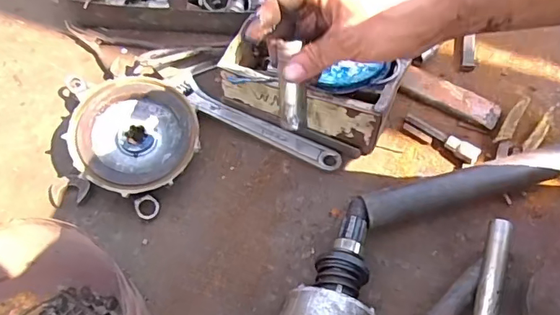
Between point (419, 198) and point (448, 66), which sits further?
point (448, 66)

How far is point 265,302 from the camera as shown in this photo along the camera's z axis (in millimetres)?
491

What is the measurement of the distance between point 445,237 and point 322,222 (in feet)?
0.451

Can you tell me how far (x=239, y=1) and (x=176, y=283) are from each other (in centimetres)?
39.6

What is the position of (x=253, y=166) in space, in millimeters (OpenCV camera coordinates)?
(-32, 11, 579)

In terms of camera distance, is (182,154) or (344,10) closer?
(344,10)

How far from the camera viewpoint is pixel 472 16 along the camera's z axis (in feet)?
1.191

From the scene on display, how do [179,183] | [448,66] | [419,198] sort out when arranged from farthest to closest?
[448,66]
[179,183]
[419,198]

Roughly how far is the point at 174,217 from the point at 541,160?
1.371 feet

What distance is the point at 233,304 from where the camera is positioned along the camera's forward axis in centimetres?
49.1

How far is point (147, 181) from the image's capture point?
1.741ft

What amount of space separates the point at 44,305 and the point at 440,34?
46.4 cm

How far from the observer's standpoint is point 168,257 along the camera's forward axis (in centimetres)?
51.8

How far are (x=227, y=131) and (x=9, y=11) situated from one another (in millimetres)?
430

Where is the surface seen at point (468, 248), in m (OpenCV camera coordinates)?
(0.207, 0.100, 0.515)

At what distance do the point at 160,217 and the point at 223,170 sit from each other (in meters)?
0.093

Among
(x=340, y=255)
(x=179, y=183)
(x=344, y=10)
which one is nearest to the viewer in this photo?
(x=344, y=10)

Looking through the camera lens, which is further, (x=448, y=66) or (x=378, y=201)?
(x=448, y=66)

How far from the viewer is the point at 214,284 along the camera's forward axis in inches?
19.75

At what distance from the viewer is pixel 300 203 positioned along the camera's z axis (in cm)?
54.8

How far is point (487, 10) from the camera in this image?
35.9 cm

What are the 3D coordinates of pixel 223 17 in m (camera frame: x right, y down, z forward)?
(-0.078, -0.193, 0.649)

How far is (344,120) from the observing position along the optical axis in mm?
540
